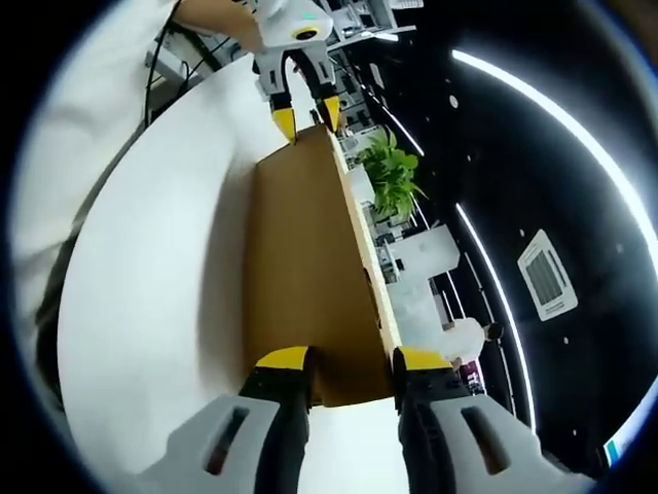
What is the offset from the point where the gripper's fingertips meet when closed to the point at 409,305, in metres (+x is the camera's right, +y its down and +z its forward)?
(0.367, 0.264, 1.085)

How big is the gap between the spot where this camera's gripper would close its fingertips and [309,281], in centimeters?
5.2

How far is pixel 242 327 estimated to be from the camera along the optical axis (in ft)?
0.504

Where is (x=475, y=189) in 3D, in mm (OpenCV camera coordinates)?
(2240, -1054, 3146)

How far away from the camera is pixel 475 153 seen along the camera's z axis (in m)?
2.672

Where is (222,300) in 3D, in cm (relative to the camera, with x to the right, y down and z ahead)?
(-9.6, 3.8, 14.6)

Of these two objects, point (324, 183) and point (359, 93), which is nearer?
point (324, 183)

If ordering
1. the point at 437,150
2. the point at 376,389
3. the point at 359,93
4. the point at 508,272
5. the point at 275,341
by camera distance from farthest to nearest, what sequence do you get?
the point at 359,93
the point at 437,150
the point at 508,272
the point at 275,341
the point at 376,389

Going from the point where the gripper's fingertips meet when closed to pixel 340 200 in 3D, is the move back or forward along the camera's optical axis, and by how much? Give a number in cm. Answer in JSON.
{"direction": "forward", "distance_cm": 3.8}

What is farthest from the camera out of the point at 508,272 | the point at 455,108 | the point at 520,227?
the point at 508,272

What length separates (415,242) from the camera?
5262mm

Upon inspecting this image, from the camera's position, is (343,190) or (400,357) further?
(343,190)

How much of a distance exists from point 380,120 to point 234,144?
5.926m

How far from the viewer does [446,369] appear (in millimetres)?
78

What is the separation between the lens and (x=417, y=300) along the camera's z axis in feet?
3.953

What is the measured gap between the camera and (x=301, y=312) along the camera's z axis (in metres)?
0.134

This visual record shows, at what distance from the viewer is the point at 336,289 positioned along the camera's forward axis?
0.131 m

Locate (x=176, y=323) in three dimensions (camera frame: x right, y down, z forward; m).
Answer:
(-0.105, 0.045, 0.098)

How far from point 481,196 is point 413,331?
9.813 ft

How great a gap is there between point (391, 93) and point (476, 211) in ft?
11.696

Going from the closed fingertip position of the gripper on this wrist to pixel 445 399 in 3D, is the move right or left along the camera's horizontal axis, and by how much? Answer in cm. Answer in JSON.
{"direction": "right", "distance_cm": 2.4}

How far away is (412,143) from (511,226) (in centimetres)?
336.5

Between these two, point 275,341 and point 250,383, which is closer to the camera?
point 250,383

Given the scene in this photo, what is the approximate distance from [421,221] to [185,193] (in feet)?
18.565

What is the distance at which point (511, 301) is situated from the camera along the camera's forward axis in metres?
2.861

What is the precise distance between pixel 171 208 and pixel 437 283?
640.2cm

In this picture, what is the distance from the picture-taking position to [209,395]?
0.094m
